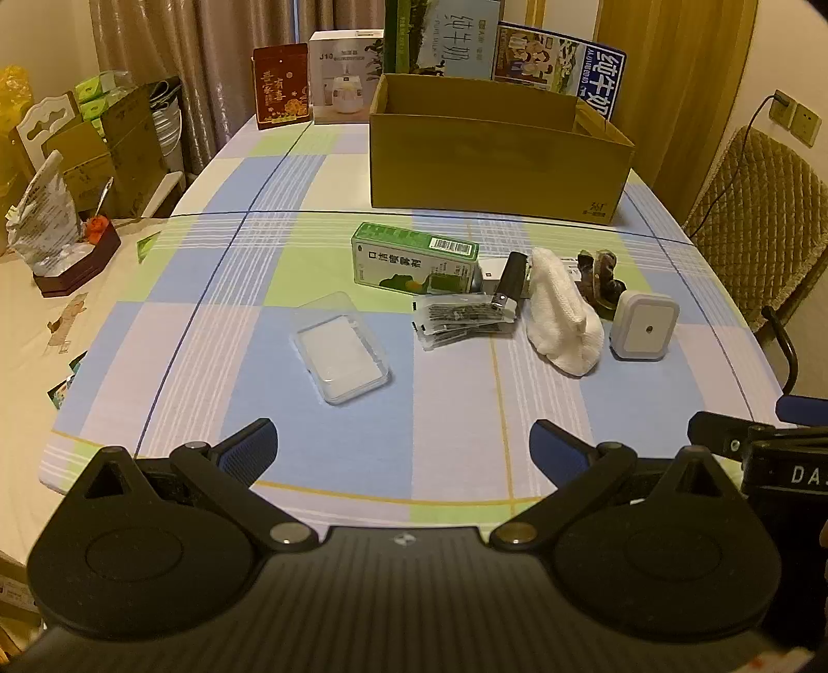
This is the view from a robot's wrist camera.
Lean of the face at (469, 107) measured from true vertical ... 2°
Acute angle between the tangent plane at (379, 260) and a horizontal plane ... 88°
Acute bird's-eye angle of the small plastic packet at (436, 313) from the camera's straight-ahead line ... 79°
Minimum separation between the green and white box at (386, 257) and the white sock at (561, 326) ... 4.9 centimetres
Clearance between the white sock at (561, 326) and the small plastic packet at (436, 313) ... 1.5 centimetres
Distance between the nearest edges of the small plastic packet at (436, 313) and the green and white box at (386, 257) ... 1.3 centimetres
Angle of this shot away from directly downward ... 39°
